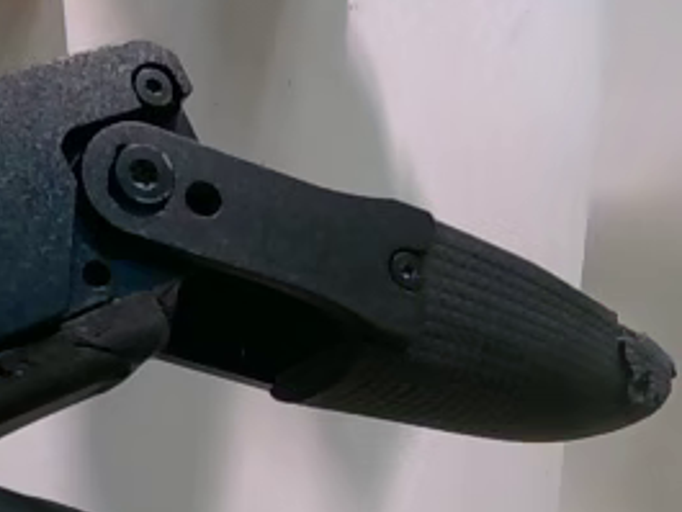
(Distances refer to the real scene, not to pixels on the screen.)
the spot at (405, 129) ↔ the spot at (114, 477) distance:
230 millimeters
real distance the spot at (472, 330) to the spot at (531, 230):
501 millimeters
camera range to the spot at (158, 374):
246 millimeters
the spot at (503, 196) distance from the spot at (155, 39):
315 millimeters
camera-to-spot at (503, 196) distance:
542 millimeters
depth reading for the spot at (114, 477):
227 millimeters
